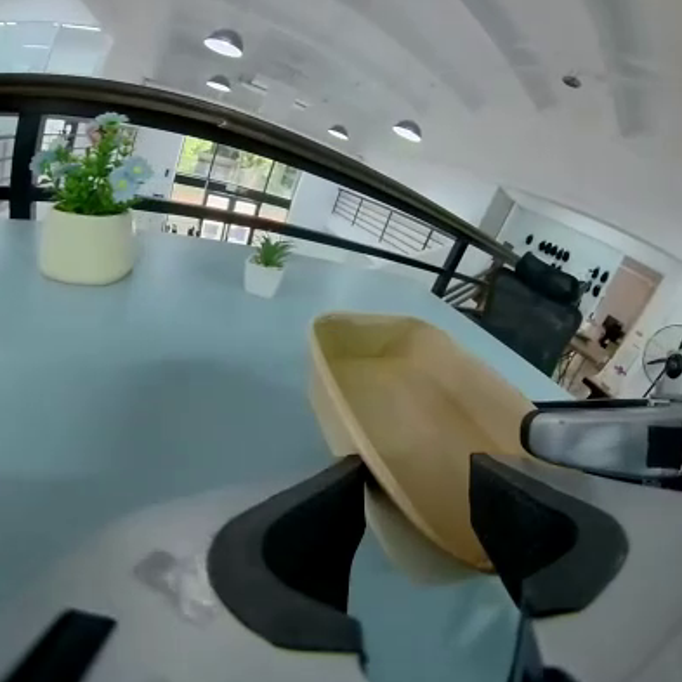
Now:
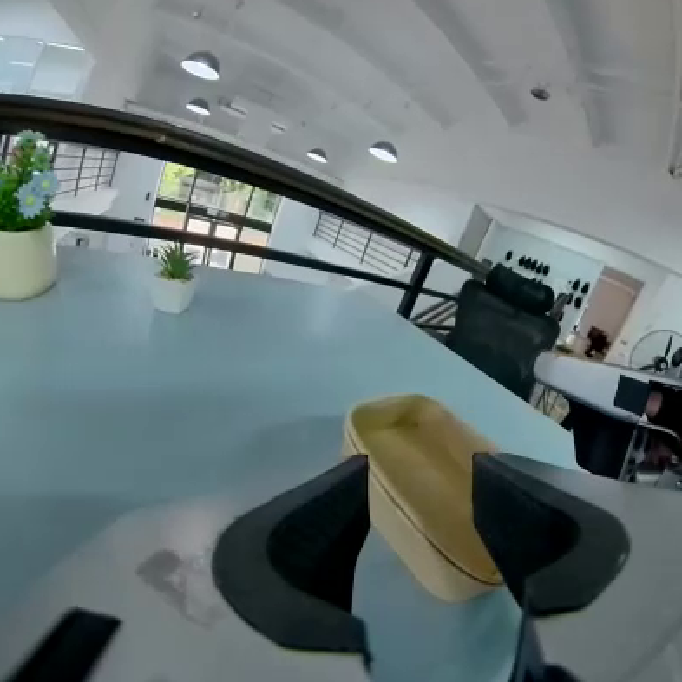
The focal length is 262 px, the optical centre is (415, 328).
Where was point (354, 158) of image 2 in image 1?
[377, 136]
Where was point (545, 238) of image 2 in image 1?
[567, 224]
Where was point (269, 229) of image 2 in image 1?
[288, 206]
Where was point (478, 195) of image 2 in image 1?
[502, 178]
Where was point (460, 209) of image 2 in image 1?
[483, 190]
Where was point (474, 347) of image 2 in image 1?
[500, 330]
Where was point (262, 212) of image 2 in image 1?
[280, 188]
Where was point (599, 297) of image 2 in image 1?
[617, 286]
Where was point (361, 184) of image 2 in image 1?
[383, 163]
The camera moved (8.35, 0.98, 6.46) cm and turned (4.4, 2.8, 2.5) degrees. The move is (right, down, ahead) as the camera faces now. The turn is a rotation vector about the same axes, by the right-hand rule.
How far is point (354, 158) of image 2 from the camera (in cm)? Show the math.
Match in image 1: (377, 136)
Lens distortion: too large to triangulate
Depth ~ 596.7 cm
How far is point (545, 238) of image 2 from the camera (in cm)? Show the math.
Match in image 1: (567, 224)
Lens distortion: too large to triangulate
Depth ~ 523.2 cm
